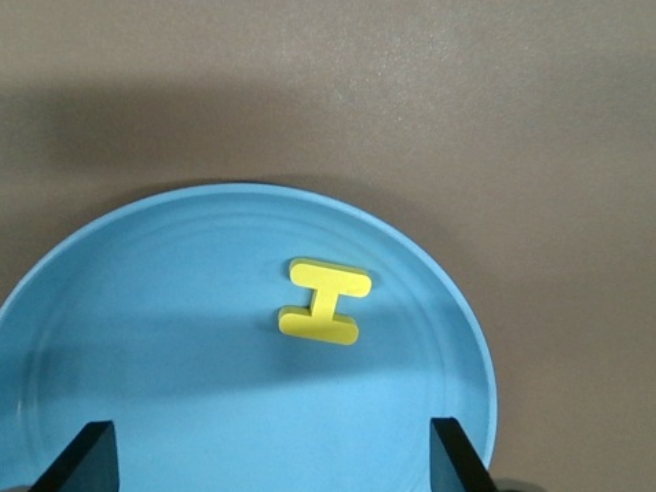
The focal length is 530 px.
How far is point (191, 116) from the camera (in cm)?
19.3
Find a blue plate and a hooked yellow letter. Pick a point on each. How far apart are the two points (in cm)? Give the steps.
Blue plate: pixel (271, 444), depth: about 22.2 cm
Hooked yellow letter: pixel (316, 323), depth: about 20.5 cm
Difference in the image plane: about 5.7 cm
Depth difference = 22.2 - 20.5 = 1.7 cm
Distance = sqrt(difference in the image plane^2 + depth difference^2) = sqrt(5.7^2 + 1.7^2) = 5.9 cm
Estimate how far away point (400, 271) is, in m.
0.20
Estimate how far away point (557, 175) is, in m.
0.21
